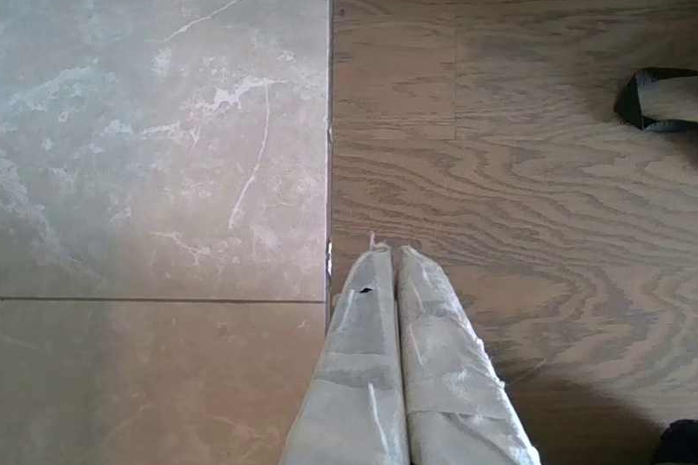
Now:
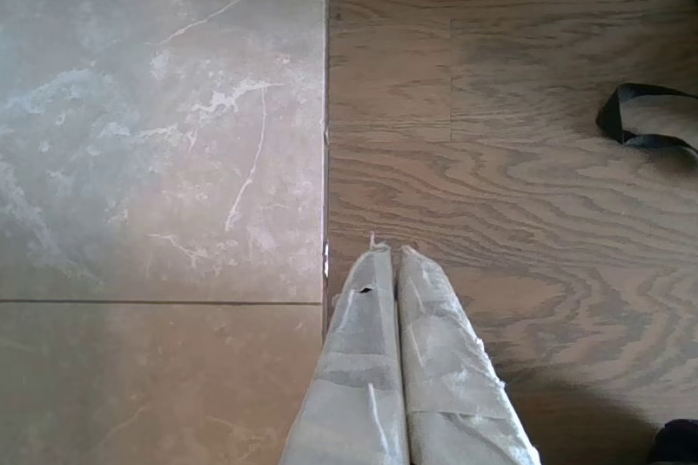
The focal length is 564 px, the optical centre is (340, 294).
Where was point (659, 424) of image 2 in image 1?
[664, 424]
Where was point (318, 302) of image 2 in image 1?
[321, 300]
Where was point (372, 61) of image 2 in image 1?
[375, 58]
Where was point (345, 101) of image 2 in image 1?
[348, 98]
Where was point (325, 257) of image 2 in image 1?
[328, 255]
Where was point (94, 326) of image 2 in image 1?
[97, 323]
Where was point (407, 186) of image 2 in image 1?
[411, 184]
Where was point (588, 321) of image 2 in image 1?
[593, 320]
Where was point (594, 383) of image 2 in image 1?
[599, 383]
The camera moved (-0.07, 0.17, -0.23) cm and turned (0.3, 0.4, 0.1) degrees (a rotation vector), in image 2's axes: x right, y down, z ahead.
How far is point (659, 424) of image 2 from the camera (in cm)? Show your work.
In image 1: (664, 424)
Lens distortion: small
Corrected for the turn = (664, 424) rotated by (-0.3, -0.4, -0.1) degrees = (659, 426)
Shift in y = 426 − 424 = 2 px, too small to triangulate
Estimated depth ≈ 58.8 cm
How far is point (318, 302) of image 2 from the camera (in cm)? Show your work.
In image 1: (321, 300)
Lens distortion: small
Corrected for the turn = (321, 300) rotated by (-0.3, -0.4, -0.1) degrees = (317, 303)
Shift in x = 317 − 318 = -1 px, too small to triangulate
Estimated depth ≈ 59.0 cm
